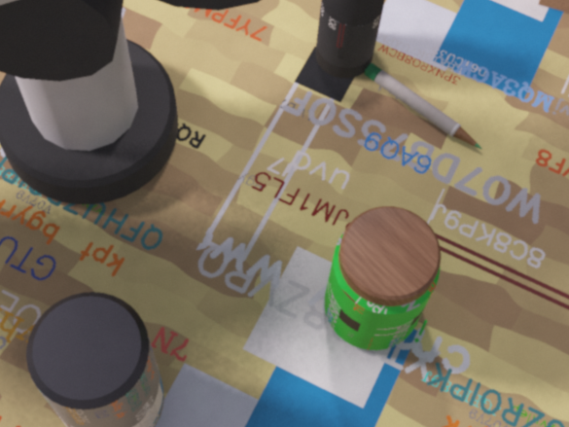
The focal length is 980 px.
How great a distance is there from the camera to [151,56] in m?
0.72

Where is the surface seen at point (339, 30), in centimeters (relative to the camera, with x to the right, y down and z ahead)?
(4.0, -13.1, 70.2)

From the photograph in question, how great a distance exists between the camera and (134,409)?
567 mm

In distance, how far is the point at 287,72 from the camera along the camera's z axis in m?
0.76

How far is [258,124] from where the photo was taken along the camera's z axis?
0.74 metres

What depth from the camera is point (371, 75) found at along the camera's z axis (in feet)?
2.46

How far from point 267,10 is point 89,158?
19.9 centimetres

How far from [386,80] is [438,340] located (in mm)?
204

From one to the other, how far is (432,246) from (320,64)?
0.22 metres

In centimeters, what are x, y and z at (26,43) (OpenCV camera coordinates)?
(-14.0, -9.2, 53.8)

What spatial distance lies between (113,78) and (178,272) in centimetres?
14.4

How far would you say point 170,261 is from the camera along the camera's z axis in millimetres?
690

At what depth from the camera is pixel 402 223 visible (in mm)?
596

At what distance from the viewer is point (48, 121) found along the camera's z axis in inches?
25.77

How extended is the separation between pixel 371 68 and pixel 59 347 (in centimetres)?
33.7

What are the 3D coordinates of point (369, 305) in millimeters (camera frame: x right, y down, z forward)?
(51, 56, 592)

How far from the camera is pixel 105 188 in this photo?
68.2cm
